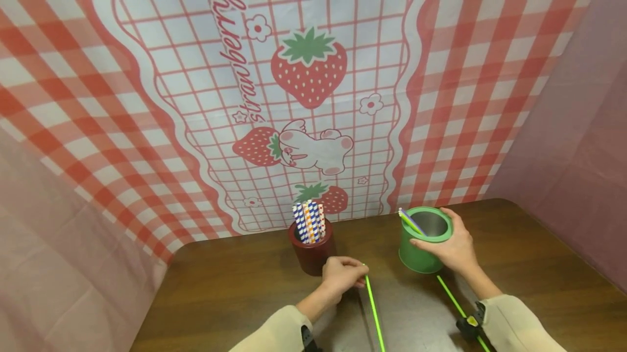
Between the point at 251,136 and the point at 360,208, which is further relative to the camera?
the point at 360,208

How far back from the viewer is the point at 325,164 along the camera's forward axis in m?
0.545

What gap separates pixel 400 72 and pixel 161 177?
0.559 metres

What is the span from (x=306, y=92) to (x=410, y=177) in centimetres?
37.1

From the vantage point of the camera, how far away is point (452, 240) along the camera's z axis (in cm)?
46.0

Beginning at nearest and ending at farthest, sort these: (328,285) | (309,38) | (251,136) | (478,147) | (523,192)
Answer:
(309,38) < (328,285) < (251,136) < (478,147) < (523,192)

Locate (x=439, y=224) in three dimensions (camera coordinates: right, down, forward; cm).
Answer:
(28.3, 11.7, 51.2)

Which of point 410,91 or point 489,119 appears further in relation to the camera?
point 489,119

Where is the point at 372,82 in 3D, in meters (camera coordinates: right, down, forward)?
(0.115, -0.183, 0.422)

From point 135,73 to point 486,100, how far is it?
2.137 ft

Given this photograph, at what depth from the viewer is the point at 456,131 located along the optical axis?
0.527 meters

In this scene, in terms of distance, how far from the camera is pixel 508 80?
461 millimetres

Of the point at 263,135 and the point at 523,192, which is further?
the point at 523,192

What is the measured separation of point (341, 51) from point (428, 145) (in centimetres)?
31.2

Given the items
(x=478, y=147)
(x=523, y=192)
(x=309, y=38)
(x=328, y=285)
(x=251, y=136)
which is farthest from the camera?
(x=523, y=192)

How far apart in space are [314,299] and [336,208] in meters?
0.302

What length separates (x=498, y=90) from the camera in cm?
47.5

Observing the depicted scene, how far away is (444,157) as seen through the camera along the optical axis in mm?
577

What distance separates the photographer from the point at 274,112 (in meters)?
0.447

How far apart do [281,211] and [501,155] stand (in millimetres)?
583

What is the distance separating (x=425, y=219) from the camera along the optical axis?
526 millimetres

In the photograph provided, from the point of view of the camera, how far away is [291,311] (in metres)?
0.385

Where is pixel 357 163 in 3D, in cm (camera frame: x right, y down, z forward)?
(11.5, -3.0, 54.9)
